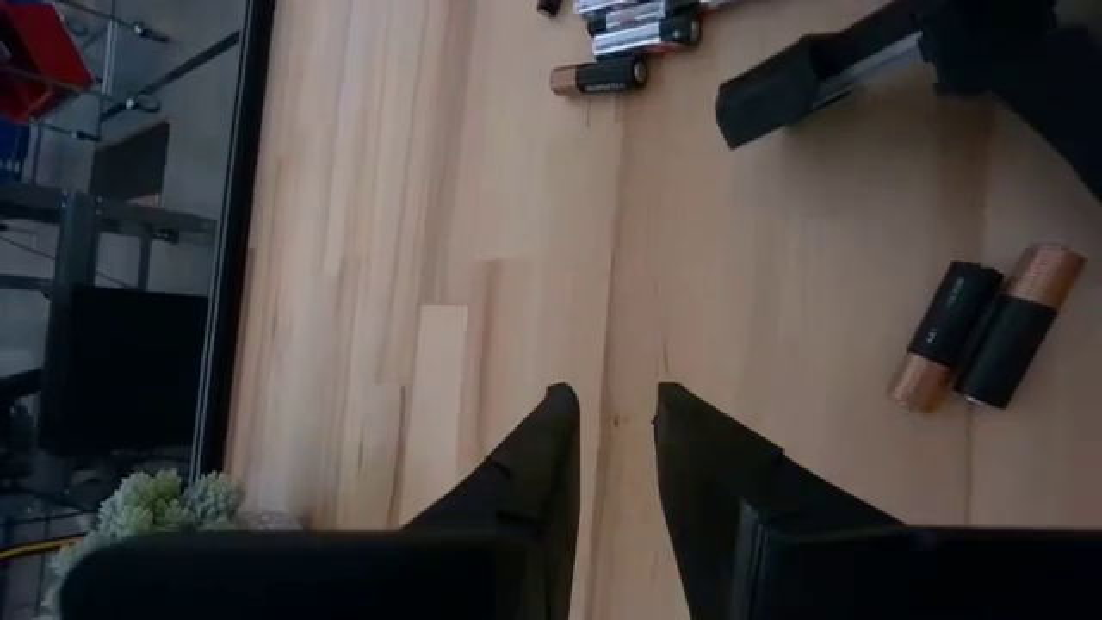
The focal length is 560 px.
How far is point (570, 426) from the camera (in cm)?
8.6
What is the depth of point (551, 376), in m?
0.28
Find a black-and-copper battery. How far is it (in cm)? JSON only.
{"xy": [1051, 266], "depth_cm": 15.9}
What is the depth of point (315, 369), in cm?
40.7
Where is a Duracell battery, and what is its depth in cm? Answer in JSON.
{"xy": [610, 76], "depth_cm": 25.7}
